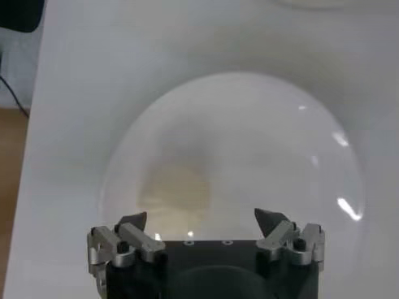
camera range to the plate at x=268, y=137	32.9 centimetres
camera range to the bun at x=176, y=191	31.4 centimetres
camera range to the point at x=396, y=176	37.1 centimetres
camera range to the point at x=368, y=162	36.2 centimetres
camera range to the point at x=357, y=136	35.7 centimetres
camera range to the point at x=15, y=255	29.0 centimetres
